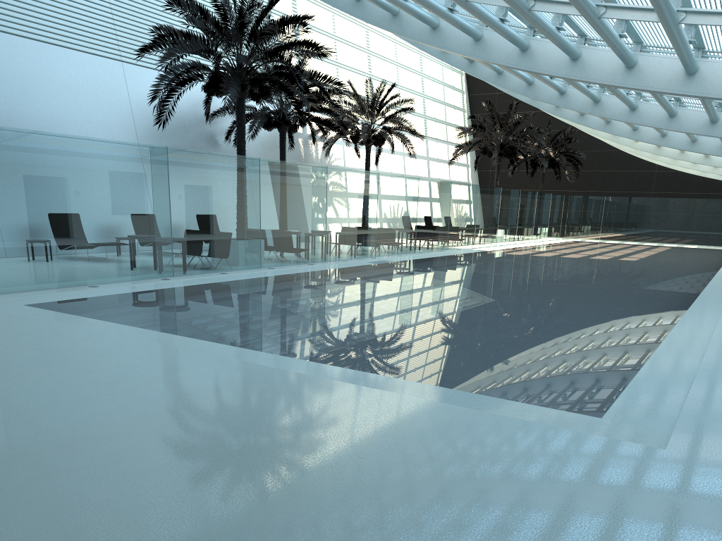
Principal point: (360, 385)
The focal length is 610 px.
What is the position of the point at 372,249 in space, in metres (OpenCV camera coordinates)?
(0.38, -4.42, 20.01)

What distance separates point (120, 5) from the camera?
1921 cm

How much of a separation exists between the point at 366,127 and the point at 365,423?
22.8 m

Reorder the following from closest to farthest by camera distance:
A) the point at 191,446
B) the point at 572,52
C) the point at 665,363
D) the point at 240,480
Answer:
the point at 240,480 < the point at 191,446 < the point at 665,363 < the point at 572,52

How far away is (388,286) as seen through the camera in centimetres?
1339

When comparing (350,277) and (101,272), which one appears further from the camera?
(350,277)

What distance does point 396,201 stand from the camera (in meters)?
20.8

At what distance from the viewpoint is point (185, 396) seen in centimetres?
530

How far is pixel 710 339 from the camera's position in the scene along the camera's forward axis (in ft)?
28.3

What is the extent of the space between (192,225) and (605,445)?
36.8 feet

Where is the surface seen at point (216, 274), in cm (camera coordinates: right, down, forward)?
(-330, -253, 1406)

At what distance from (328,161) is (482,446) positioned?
26.2 m

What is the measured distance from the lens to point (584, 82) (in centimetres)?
1088

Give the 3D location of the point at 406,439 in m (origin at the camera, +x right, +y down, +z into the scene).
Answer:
(0.33, 0.40, 4.49)

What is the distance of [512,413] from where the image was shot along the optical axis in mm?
5240

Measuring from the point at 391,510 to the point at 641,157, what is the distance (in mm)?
40370

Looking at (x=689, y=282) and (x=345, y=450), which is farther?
(x=689, y=282)

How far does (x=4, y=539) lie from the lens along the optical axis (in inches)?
119

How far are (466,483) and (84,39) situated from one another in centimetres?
1999

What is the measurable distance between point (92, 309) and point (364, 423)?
6386 millimetres

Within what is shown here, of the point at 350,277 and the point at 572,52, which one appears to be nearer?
the point at 572,52

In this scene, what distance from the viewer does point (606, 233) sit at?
38.4m

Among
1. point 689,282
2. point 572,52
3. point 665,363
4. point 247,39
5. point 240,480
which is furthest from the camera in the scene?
point 689,282
